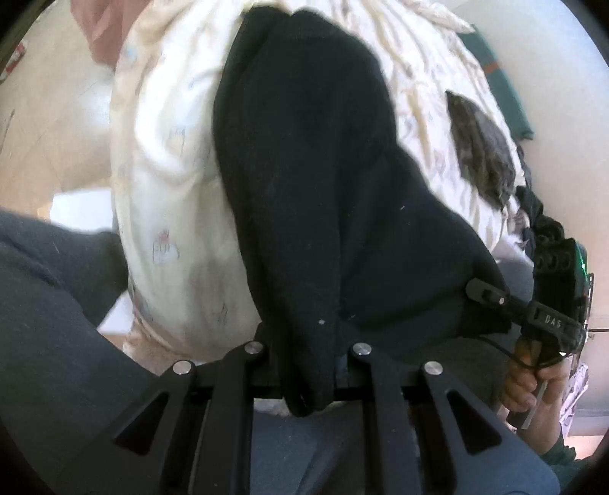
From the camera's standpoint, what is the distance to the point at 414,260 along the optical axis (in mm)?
173

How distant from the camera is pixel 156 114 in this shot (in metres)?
0.181

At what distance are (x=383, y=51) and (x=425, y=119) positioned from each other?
0.204m

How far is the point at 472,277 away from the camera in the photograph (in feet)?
0.614

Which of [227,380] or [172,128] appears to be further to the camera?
[172,128]

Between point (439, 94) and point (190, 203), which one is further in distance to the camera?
point (439, 94)

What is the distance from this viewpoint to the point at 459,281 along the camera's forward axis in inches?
7.31

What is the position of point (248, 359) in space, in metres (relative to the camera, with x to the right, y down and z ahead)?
(-0.020, 0.040, 0.073)

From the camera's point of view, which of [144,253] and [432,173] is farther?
[432,173]

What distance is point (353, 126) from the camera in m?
0.161

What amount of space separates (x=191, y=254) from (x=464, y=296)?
26.2cm

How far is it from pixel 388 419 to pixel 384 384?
1.3 cm

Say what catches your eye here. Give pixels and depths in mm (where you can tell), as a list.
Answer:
- dark mottled garment [480,152]: 417 mm
- black pants [324,183]

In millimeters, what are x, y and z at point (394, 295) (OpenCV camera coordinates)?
(67, 38, 167)

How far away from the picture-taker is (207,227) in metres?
0.196

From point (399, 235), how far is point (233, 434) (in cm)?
16.4

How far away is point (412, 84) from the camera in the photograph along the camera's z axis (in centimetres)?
42.1

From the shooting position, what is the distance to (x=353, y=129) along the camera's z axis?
0.526 ft
